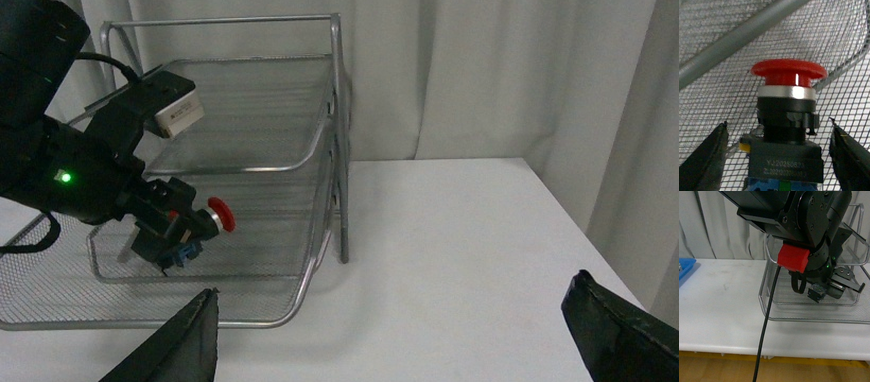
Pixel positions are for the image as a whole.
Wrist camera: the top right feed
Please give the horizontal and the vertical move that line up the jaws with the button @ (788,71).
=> Roughly 0.005 meters to the right and 0.026 meters up.
